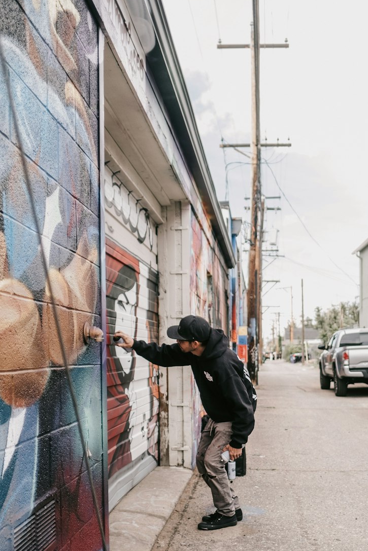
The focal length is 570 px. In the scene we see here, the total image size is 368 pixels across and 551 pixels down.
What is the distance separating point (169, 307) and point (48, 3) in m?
4.70

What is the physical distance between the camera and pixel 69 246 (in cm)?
277

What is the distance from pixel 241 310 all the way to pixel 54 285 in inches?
1168

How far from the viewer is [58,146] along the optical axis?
2.67m

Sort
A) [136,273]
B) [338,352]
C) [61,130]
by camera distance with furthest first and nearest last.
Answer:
[338,352] → [136,273] → [61,130]

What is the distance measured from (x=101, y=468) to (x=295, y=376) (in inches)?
1050

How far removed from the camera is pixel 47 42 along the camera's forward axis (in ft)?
8.47

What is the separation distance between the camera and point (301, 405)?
43.6 feet

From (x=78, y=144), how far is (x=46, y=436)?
4.93ft

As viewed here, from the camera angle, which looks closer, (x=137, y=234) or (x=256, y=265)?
(x=137, y=234)

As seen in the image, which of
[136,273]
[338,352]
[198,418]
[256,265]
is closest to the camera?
[136,273]

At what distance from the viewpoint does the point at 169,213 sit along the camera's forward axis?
7226 millimetres

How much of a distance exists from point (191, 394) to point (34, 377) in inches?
191

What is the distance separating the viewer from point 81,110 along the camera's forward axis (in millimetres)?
3078

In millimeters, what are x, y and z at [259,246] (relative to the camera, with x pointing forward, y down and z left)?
(21080, -1074, -2759)

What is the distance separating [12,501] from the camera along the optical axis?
6.60 ft

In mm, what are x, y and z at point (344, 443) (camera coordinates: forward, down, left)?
(8247, 2448, -2343)

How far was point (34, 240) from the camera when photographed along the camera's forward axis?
231cm

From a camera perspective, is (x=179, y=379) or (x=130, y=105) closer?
(x=130, y=105)

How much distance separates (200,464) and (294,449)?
3467mm

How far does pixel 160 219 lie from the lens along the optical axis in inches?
278

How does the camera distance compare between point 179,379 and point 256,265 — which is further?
point 256,265

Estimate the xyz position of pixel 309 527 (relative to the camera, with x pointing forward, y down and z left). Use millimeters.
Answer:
(4654, 2090, -1039)
